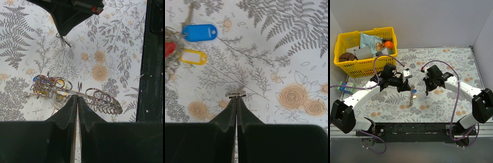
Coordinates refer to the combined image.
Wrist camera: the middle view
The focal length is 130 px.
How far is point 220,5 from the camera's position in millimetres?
186

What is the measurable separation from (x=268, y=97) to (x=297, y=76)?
0.057 meters

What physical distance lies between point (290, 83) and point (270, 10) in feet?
0.362

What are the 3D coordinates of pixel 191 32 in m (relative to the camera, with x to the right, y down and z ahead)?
(-0.076, -0.068, 0.179)

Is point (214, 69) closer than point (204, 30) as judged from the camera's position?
No

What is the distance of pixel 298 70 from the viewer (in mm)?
207

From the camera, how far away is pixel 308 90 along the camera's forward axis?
0.216 meters

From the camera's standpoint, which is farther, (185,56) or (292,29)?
(185,56)

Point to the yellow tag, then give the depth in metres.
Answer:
(192,56), 0.213 metres

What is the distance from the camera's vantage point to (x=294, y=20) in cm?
18.5

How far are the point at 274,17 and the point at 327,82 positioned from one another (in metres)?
0.125

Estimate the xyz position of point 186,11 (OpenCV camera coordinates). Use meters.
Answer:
(-0.088, -0.104, 0.191)

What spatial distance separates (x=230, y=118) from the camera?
8.5 cm

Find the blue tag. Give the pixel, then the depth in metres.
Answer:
(199, 33), 0.183 metres

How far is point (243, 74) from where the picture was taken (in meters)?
0.217

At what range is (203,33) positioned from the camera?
185 millimetres

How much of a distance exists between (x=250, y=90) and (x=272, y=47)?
7.7 centimetres

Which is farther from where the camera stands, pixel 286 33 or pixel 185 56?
pixel 185 56

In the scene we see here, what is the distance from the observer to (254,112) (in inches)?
9.36
